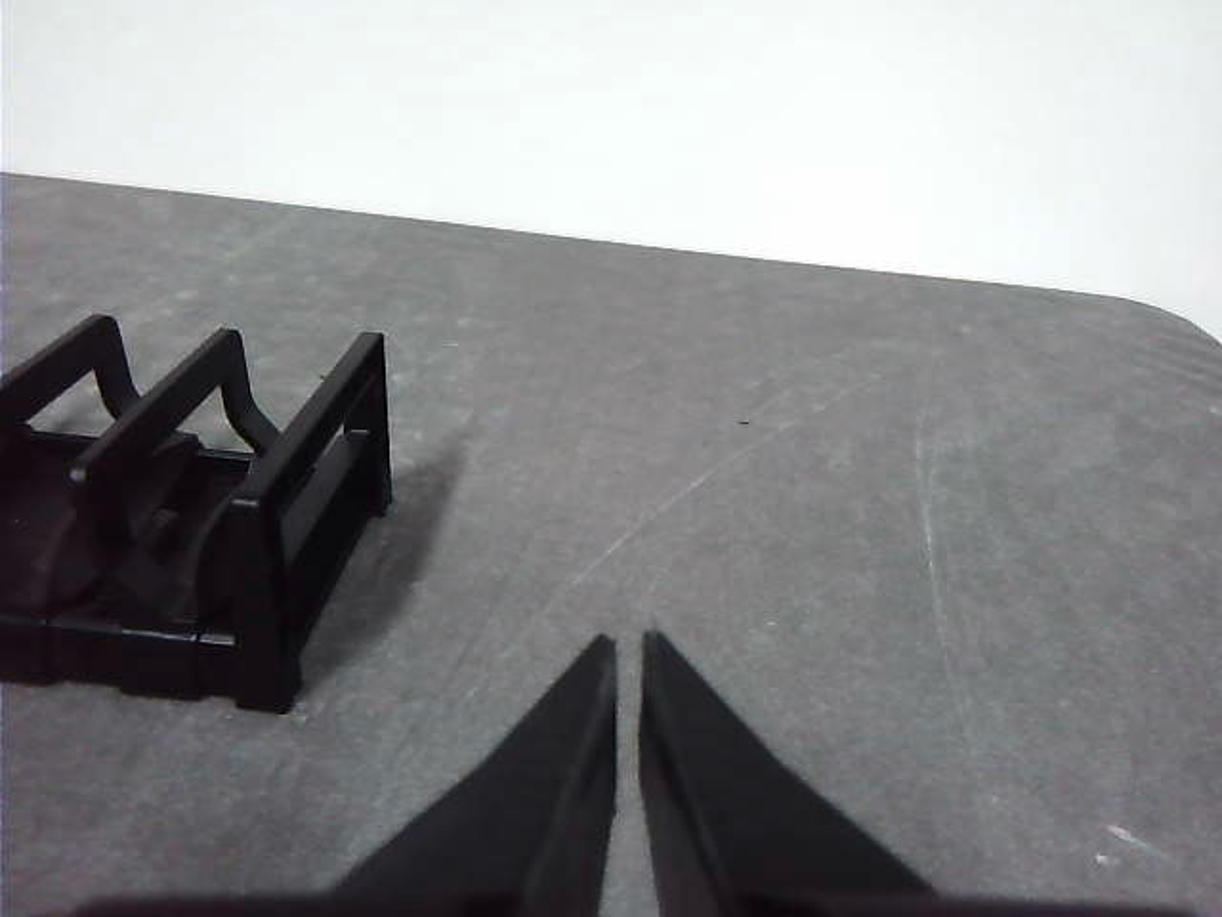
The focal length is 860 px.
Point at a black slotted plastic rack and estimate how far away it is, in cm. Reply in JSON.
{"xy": [184, 518], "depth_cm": 32.8}
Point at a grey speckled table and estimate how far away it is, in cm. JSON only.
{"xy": [800, 495], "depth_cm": 40.7}
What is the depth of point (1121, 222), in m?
0.69
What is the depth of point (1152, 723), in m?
0.30
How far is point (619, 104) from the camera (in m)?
0.66
